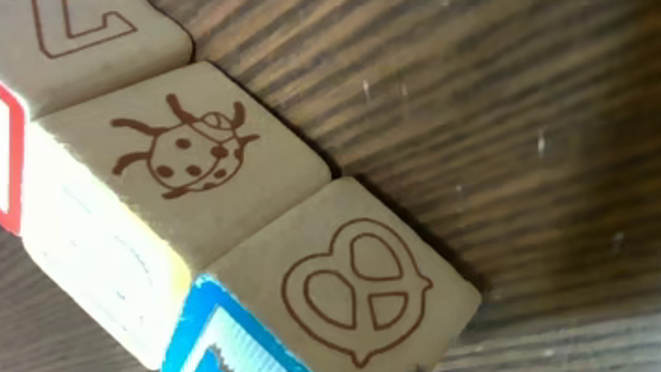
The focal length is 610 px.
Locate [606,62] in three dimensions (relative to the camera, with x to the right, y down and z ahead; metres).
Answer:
(0.034, -0.015, 0.070)

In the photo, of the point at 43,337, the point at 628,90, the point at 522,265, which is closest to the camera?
the point at 628,90

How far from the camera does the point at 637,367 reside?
8.7 cm

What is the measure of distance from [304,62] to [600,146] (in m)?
0.046

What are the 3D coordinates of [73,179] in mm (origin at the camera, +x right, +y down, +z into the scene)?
(-34, -1, 86)

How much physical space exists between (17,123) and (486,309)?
2.94 inches

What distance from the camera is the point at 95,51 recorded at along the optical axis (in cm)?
9.5

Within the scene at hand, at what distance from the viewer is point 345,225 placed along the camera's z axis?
9.1 centimetres

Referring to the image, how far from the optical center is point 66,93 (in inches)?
3.51

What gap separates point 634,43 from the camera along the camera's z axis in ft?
0.222

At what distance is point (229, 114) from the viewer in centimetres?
9.9

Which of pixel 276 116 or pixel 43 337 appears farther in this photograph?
pixel 43 337

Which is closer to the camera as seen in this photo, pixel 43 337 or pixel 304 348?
pixel 304 348

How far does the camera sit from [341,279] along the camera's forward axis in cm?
8.4

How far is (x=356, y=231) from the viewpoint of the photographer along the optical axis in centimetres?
9.1

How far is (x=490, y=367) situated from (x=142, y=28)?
0.081 m

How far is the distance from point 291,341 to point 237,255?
0.014 meters

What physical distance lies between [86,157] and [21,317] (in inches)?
5.52

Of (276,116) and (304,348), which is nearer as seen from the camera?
(304,348)

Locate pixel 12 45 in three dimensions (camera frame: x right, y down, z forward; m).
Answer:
(-0.043, -0.019, 0.090)

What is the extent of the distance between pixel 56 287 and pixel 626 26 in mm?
163

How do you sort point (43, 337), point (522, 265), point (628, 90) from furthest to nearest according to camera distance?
point (43, 337) > point (522, 265) > point (628, 90)

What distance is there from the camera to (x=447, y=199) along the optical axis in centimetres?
9.3
